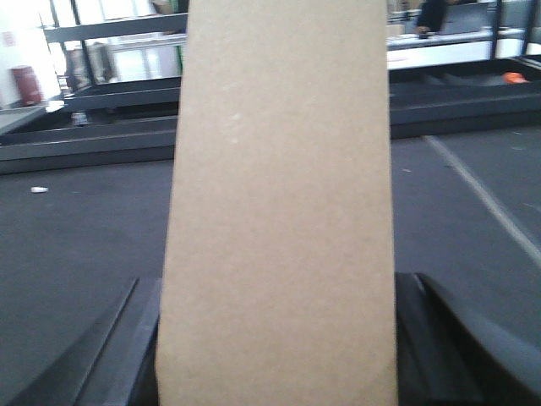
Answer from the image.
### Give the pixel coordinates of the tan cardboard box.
(x=279, y=169)

